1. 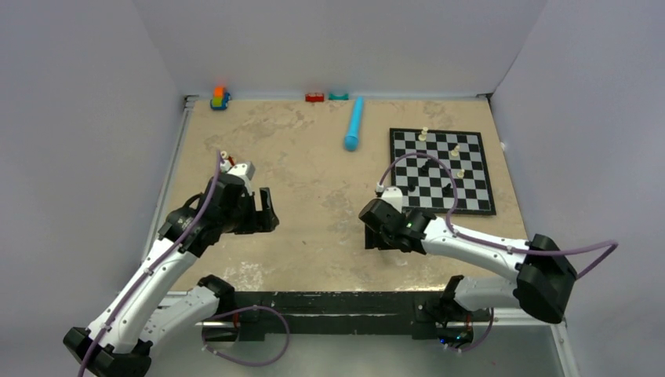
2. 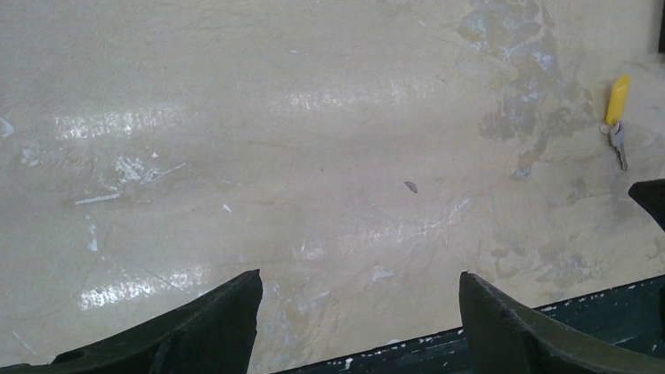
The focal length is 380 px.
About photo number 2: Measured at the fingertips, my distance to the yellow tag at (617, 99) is 34.1 centimetres.
